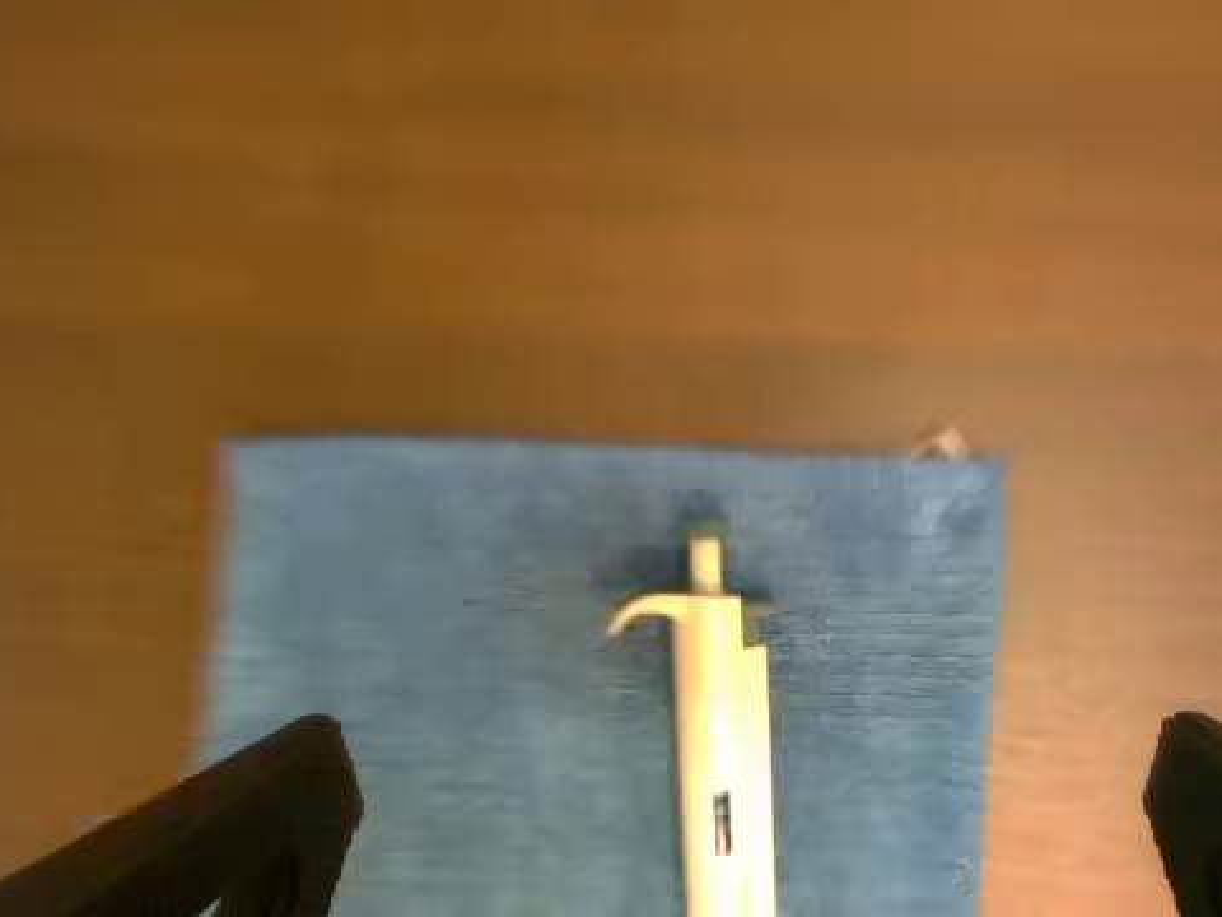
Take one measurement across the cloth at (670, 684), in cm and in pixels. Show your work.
True size ≈ 28.5 cm
Endpoints: (206, 671), (990, 693)
Apparent size = √((990 − 206)² + (693 − 671)²) = 784 px
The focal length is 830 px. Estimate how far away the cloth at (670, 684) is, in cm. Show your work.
Distance = focal length × true size ÷ apparent size = 830 × 28.5 ÷ 784 = 30.2 cm
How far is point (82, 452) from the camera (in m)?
0.311
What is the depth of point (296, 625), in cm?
30.1
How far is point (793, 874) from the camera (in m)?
0.290
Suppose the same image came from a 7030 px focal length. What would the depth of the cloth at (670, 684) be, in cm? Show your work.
Distance = focal length × true size ÷ apparent size = 7030 × 28.5 ÷ 784 = 255.6 cm
